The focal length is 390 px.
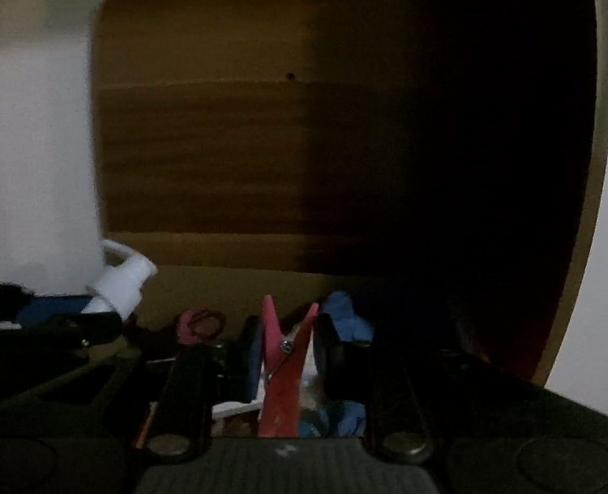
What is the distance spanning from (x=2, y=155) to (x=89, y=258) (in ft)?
0.515

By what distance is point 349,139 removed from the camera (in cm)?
33.8

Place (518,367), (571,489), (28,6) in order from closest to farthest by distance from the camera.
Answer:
(571,489), (518,367), (28,6)

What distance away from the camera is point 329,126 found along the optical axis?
33.3cm

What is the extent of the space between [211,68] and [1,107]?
9.77 inches

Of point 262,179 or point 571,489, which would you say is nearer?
point 571,489

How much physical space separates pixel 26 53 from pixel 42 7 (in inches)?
2.03

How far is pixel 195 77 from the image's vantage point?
31.3 centimetres

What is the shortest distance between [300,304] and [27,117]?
34.3 centimetres

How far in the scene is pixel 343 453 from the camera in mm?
56

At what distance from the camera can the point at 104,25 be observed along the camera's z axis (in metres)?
0.289

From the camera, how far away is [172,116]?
0.325m

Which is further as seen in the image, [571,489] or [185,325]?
[185,325]

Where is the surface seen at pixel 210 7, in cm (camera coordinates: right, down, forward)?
(-7.8, -20.3, 29.2)

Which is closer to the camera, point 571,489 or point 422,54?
point 571,489

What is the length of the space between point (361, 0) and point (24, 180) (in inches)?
15.08

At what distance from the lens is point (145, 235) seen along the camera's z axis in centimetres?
36.2

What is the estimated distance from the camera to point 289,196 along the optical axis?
1.163 feet

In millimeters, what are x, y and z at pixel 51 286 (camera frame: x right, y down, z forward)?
(-291, 48, 399)

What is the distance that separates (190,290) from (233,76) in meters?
0.199

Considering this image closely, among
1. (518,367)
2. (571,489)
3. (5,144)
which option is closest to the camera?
(571,489)

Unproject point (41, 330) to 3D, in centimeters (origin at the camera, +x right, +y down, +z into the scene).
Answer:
(-11.0, 3.6, 14.2)

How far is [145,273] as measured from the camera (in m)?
0.235
